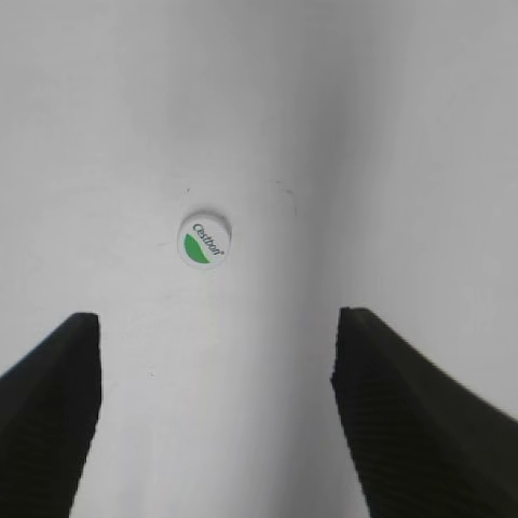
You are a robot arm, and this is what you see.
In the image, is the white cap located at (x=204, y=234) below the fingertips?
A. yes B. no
B. no
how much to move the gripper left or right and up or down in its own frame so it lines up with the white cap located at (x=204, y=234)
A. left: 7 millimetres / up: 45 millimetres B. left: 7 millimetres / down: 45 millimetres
B. left: 7 millimetres / down: 45 millimetres
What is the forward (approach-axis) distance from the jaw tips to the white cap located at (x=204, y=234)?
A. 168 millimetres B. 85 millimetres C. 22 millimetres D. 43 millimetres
A. 168 millimetres
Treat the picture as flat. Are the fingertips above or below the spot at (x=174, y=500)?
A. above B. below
A. above
